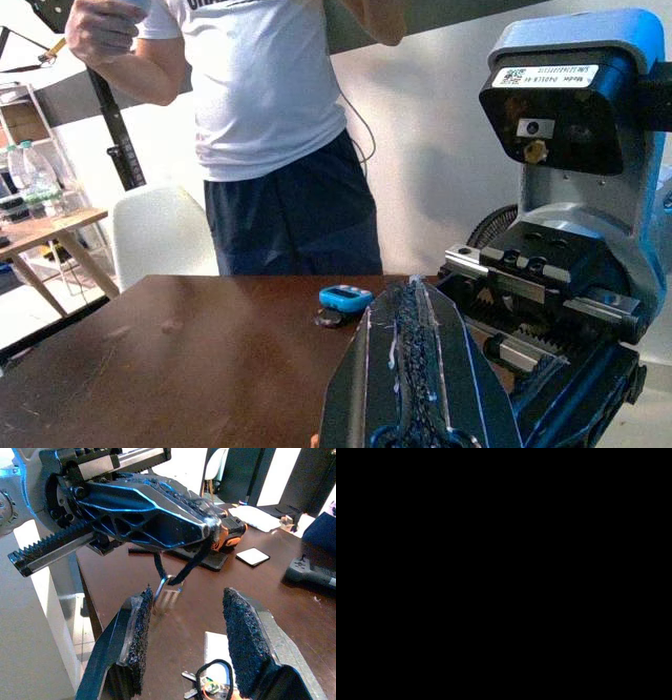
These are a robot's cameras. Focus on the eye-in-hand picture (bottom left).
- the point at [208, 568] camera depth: 489 mm
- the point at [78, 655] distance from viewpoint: 1029 mm
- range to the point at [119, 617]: 83 mm
